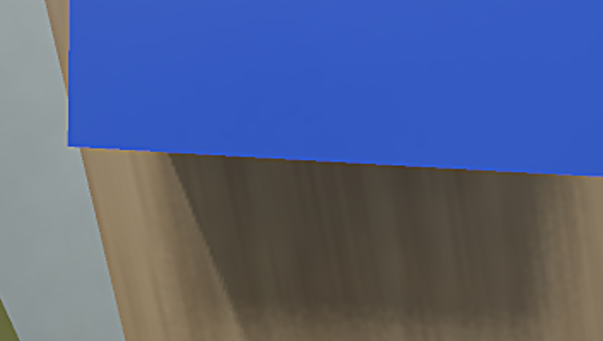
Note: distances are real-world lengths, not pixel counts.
the spot at (574, 33) distance from the spot at (197, 179) - 6.8cm
more remote of the spot at (444, 277) and the spot at (574, 33) - the spot at (444, 277)
the spot at (197, 179) observed depth - 13.8cm
the spot at (526, 280) camera distance - 14.1cm
